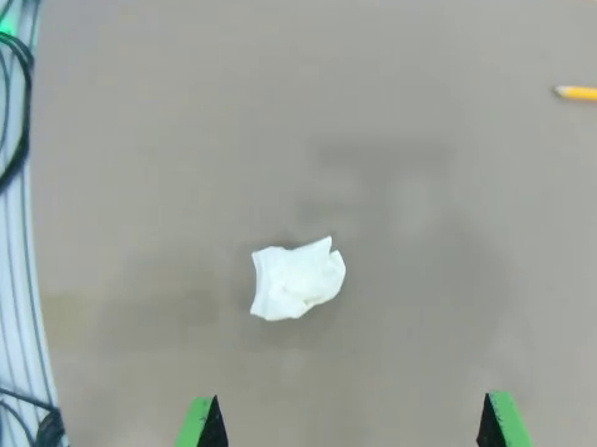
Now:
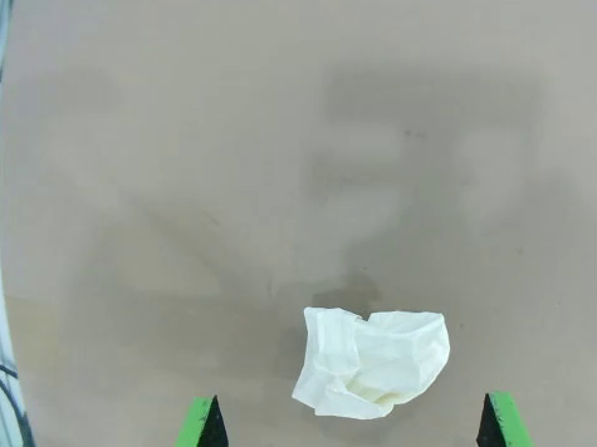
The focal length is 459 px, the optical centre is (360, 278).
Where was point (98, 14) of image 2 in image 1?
[103, 90]
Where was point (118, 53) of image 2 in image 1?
[120, 115]
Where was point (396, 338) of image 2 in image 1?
[307, 255]
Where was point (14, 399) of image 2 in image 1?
[26, 424]
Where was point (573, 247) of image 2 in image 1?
[418, 195]
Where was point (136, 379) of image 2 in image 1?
[145, 334]
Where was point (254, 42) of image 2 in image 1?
[207, 101]
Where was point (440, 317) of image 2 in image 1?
[331, 239]
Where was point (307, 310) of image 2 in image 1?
[254, 254]
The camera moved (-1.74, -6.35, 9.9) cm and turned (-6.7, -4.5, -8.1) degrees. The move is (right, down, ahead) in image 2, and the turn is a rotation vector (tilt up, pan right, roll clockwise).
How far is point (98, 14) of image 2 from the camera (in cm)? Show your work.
Same point in image 1: (103, 90)
Lens distortion: too large to triangulate
Depth ≈ 15.6 cm
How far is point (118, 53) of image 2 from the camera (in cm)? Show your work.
Same point in image 1: (120, 115)
Lens distortion: too large to triangulate
Depth ≈ 16.0 cm
